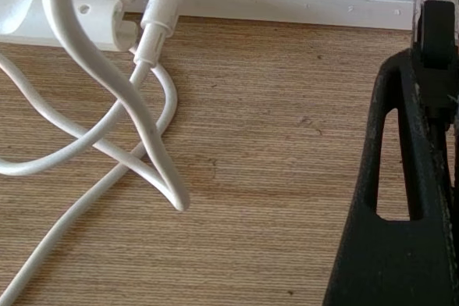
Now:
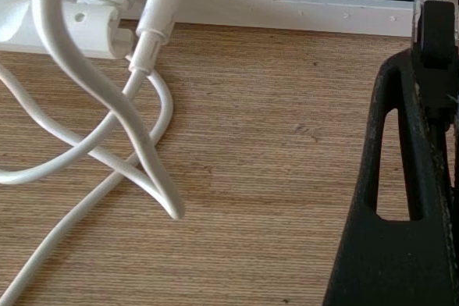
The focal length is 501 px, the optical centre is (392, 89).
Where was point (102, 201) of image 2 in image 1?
[107, 193]
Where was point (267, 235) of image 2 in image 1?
[271, 227]
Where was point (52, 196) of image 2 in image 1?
[57, 188]
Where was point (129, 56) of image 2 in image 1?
[133, 49]
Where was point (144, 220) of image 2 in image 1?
[149, 212]
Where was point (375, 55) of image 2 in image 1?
[379, 48]
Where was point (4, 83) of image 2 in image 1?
[8, 75]
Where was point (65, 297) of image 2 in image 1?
[70, 288]
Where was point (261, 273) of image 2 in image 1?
[266, 265]
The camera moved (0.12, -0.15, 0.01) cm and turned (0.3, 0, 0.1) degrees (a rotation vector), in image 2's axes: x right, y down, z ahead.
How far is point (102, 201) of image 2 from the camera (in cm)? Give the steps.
Match in image 1: (107, 193)
Lens distortion: too large to triangulate
Estimated depth ≈ 14.8 cm
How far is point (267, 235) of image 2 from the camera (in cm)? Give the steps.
Match in image 1: (271, 227)
Lens distortion: small
Corrected for the turn = (271, 227) rotated by (-0.3, 0, -0.1) degrees = (271, 230)
Parallax in y = 230 − 235 = -5 px, too small to triangulate
Estimated depth ≈ 14.4 cm
